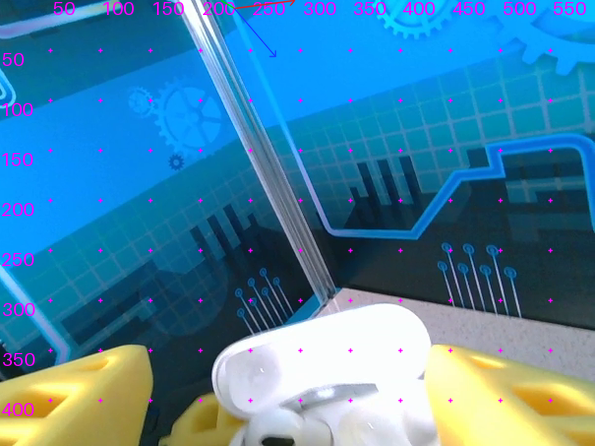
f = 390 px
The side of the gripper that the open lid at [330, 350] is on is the right.
